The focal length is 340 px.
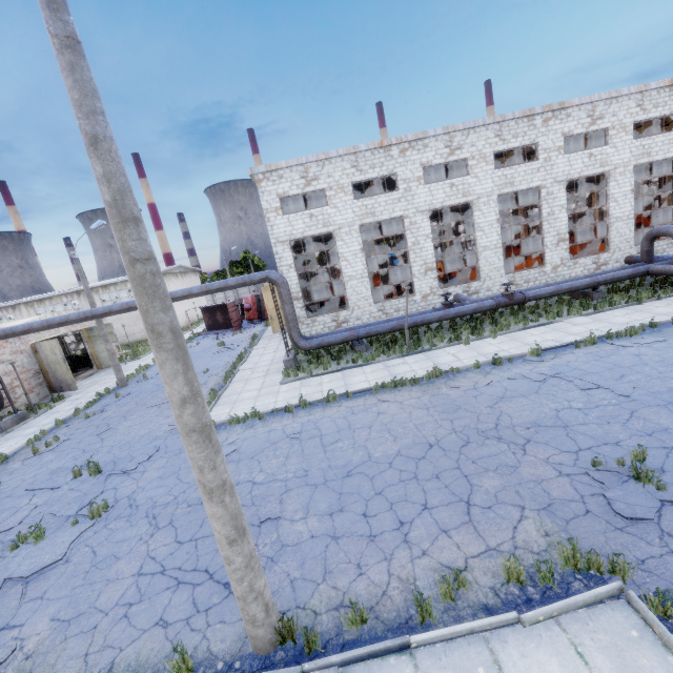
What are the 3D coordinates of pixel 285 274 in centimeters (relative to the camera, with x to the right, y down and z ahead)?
(-327, -394, 2156)

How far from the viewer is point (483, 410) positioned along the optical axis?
10109 mm

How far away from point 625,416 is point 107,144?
11502mm

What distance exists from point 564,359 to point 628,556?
8.55 m

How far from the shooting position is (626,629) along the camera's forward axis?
170 inches

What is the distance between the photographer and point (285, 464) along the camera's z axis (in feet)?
31.4

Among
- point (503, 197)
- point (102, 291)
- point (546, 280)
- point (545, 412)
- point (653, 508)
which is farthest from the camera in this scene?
point (102, 291)

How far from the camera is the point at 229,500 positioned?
445cm

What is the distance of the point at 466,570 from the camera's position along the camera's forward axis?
5496 mm

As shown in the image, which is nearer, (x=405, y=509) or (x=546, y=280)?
(x=405, y=509)

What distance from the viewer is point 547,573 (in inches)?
195

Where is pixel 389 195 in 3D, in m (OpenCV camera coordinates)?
(3.30, -8.80, 20.94)

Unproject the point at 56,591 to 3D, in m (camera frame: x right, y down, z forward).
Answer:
(-5.73, 5.21, 6.88)

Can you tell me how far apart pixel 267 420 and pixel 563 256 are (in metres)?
22.0

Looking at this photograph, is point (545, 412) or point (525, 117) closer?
point (545, 412)

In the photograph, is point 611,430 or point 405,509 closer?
point 405,509

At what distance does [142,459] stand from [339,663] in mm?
9826

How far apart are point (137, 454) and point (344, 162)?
61.0ft

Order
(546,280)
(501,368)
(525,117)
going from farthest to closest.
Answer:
(546,280), (525,117), (501,368)

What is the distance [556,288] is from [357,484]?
16617mm

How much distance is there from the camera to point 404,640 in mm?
4582

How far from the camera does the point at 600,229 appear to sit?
36.3 metres

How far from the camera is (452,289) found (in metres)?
22.5
